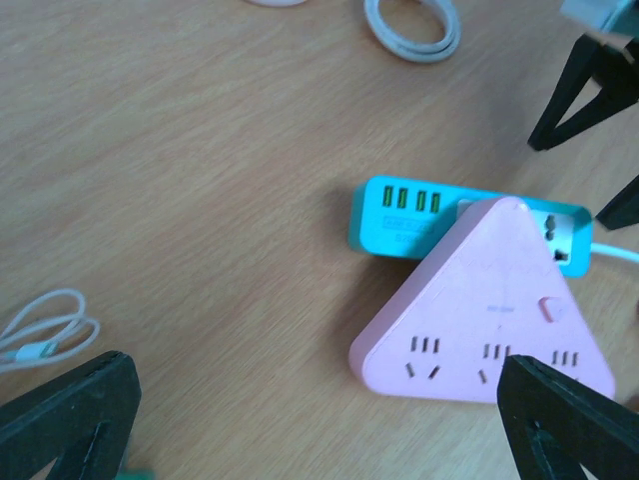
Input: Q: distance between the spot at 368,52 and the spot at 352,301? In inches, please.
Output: 9.5
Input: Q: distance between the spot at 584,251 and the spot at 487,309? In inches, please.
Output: 4.0
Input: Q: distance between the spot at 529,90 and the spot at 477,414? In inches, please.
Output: 12.2
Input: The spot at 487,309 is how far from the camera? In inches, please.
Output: 8.4
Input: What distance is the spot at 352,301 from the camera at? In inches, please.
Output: 10.0
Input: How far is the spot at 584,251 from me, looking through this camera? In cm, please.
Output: 25.9
